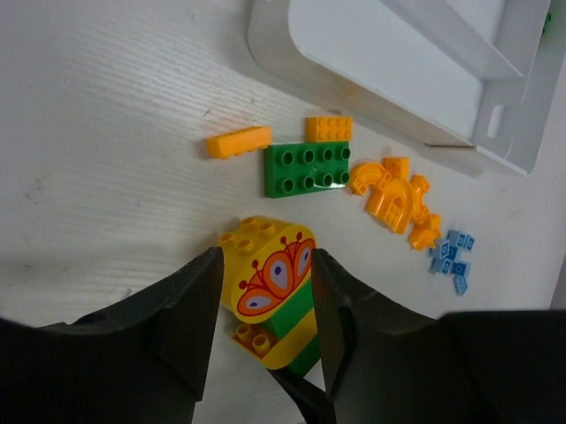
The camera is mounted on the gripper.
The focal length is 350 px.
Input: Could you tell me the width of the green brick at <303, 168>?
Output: Roughly 3.0 centimeters.
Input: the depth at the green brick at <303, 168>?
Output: Roughly 21.2 centimeters.
